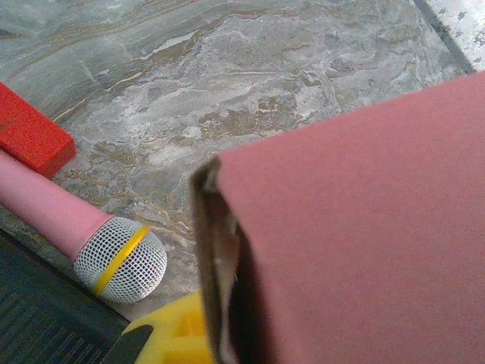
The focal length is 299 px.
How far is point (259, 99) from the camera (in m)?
0.311
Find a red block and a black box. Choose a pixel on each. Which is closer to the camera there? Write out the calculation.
Red block: at (30, 136), depth ≈ 18.8 cm
Black box: at (45, 319), depth ≈ 13.9 cm
Comparison: 13.9 < 18.8
Closer to the camera: black box
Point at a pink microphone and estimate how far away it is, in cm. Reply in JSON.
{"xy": [122, 259], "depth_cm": 17.2}
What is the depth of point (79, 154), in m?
0.225
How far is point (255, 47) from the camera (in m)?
0.327
